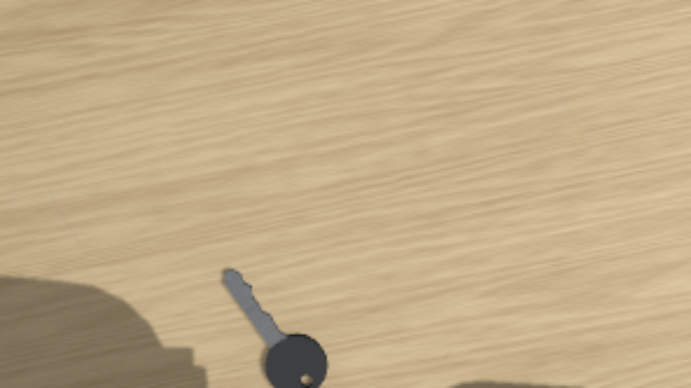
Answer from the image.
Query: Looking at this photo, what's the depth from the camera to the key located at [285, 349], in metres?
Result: 0.249 metres
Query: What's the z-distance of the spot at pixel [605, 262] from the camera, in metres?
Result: 0.249 metres
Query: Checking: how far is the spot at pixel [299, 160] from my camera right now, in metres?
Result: 0.246 metres
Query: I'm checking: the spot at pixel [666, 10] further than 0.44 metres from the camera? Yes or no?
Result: no
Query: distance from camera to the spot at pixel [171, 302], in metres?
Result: 0.251 metres
